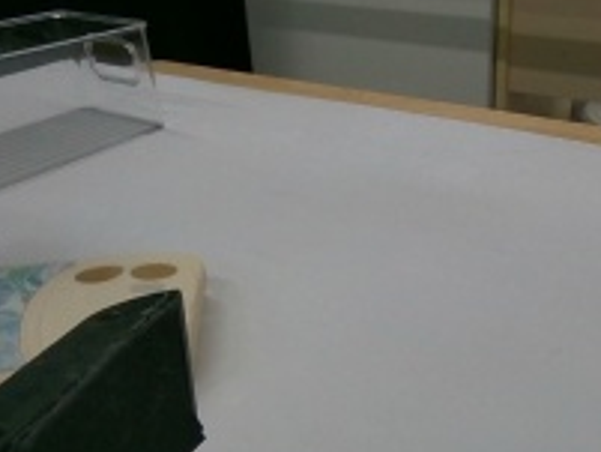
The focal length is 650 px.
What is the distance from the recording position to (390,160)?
1.373ft

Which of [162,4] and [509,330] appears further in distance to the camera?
[162,4]

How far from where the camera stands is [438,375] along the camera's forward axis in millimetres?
230

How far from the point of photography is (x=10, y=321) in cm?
25.6

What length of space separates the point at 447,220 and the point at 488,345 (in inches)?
4.24

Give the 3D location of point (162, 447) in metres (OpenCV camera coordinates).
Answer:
(-0.017, 0.028, 0.086)

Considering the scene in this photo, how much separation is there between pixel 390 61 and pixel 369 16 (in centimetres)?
11.8

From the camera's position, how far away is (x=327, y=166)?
41.8cm

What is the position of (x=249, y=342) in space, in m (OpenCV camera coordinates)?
(-0.019, 0.047, 0.264)

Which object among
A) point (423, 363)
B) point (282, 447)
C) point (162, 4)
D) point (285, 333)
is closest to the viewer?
point (282, 447)

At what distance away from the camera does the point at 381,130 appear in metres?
0.469

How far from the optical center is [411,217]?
34.5 cm

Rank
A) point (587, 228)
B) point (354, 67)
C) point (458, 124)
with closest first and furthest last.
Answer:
point (587, 228) → point (458, 124) → point (354, 67)

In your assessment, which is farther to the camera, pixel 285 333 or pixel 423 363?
pixel 285 333

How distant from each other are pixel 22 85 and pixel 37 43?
9.0 centimetres

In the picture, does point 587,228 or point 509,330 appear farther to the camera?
point 587,228

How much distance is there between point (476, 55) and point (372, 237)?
4.298ft

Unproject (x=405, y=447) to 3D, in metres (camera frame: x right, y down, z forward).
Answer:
(0.033, 0.071, 0.202)

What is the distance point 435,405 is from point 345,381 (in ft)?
0.116

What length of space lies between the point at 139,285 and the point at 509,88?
1430 millimetres

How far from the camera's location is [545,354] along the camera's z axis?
0.762 feet

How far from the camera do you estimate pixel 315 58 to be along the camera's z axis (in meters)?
1.804

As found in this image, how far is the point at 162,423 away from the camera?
8.6cm
